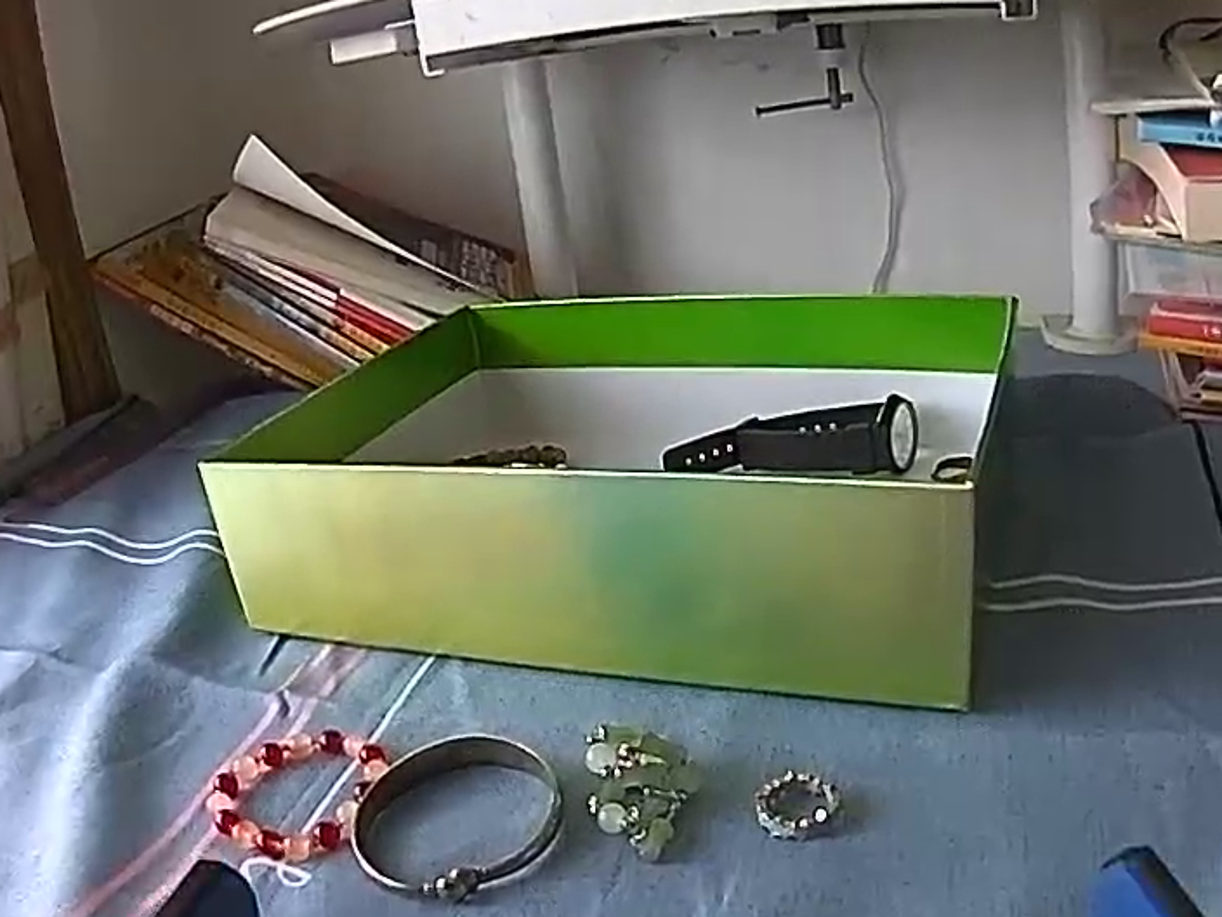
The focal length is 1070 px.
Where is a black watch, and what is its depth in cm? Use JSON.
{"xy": [811, 442], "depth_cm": 45.8}
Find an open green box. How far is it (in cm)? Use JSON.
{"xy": [611, 572], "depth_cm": 32.4}
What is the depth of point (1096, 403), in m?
0.49
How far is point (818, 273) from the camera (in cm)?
70.7
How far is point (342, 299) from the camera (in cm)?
62.7
